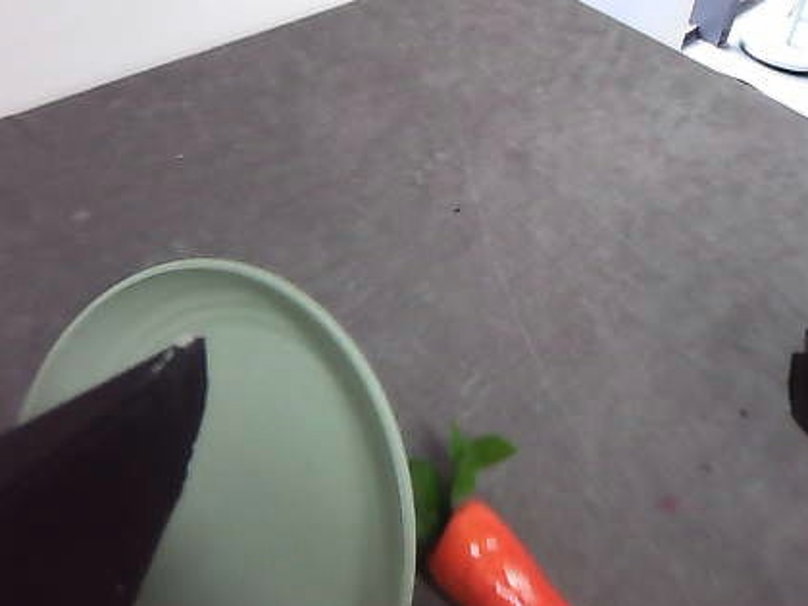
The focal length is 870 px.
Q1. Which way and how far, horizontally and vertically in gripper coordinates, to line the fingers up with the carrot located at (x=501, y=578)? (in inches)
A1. 0.1 inches to the left, 9.4 inches down

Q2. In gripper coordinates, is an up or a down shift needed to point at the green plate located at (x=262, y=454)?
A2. down

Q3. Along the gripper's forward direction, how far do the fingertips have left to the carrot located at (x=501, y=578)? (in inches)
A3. approx. 7.9 inches

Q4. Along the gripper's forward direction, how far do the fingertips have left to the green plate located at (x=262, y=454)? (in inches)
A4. approx. 7.2 inches

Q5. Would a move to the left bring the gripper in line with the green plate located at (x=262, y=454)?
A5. yes

